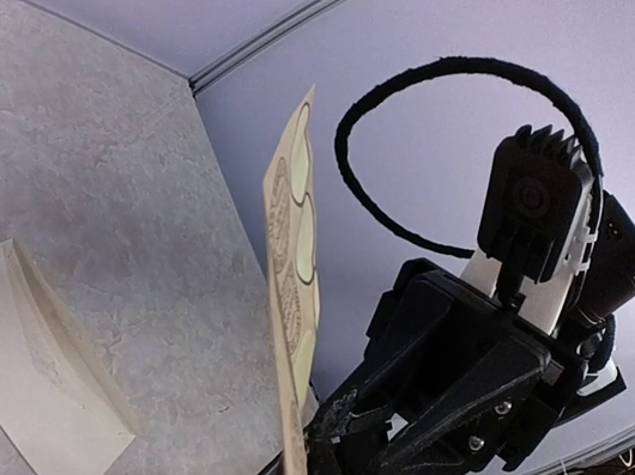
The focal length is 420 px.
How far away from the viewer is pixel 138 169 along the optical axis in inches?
21.57

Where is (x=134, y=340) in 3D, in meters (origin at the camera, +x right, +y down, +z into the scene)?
(-0.193, 0.109, 0.411)

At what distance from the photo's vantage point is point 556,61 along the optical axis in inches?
25.45

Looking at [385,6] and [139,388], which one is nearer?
[139,388]

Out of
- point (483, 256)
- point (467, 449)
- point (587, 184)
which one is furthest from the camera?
point (483, 256)

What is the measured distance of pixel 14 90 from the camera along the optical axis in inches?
14.87

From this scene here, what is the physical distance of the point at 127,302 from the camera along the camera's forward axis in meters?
0.43

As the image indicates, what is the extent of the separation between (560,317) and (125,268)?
0.43m

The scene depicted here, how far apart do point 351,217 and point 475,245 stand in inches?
9.03

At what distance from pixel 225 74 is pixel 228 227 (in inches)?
15.23

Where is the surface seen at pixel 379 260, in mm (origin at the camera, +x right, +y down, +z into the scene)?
(111, 41, 760)

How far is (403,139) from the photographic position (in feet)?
2.44

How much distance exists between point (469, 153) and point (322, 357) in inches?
18.24

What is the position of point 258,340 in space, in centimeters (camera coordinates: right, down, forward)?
(-9.1, 15.9, 63.8)

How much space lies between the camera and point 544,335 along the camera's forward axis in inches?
6.31

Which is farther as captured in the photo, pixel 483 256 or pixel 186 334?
pixel 186 334

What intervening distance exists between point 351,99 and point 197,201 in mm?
352

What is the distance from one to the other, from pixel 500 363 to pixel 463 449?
4.8 cm

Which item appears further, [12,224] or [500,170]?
[12,224]

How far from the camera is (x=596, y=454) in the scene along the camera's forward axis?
593 mm

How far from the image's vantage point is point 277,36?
0.82 m

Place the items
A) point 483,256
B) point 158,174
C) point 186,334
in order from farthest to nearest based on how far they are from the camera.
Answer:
point 158,174 > point 186,334 > point 483,256

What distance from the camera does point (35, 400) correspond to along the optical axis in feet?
0.89
